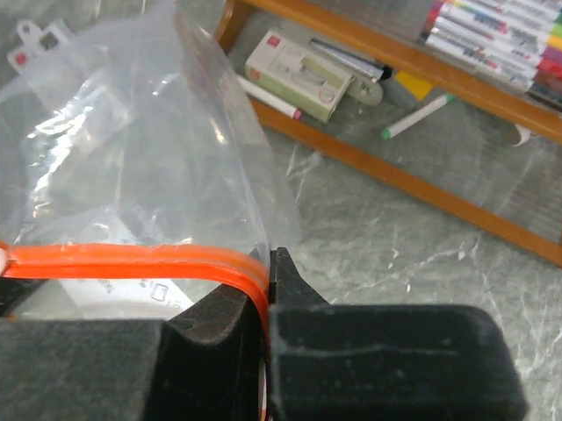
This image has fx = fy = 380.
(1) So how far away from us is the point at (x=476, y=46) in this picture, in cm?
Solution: 31.3 cm
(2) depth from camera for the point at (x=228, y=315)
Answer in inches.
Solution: 3.2 in
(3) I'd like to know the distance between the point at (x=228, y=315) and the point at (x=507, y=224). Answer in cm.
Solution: 43.9 cm
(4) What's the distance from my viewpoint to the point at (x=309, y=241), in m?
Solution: 0.438 m
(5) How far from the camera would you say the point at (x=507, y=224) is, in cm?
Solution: 42.8 cm
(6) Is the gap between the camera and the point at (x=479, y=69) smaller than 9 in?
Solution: no
